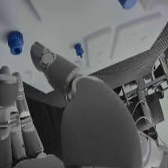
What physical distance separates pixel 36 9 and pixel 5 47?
0.235 ft

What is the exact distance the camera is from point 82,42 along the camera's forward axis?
19.8 centimetres

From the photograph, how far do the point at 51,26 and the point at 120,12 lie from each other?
0.111 m

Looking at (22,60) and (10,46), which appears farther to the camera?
(22,60)

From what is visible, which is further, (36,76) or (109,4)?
(36,76)

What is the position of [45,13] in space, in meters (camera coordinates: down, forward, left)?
(-0.068, 0.112, 0.041)

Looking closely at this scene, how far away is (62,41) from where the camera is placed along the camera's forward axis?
173 millimetres

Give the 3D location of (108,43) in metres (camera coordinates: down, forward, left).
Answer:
(-0.066, 0.222, -0.053)

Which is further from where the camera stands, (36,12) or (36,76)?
(36,76)

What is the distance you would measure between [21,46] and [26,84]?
17.2cm

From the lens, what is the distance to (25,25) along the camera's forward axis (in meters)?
0.115

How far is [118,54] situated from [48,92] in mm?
246

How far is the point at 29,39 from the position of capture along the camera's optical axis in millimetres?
137

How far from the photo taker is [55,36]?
15.8 centimetres

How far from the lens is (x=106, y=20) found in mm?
167

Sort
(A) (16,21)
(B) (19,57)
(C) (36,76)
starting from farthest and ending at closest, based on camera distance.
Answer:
(C) (36,76)
(B) (19,57)
(A) (16,21)

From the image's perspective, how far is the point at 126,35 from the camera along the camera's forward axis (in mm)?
216

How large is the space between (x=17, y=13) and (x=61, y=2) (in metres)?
0.051

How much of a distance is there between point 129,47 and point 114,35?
0.292ft

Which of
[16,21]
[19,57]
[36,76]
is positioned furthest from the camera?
[36,76]

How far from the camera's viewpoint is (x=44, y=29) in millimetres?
136

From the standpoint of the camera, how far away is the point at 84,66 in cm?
28.8

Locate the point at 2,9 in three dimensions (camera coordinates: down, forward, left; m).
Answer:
(-0.069, 0.082, 0.080)
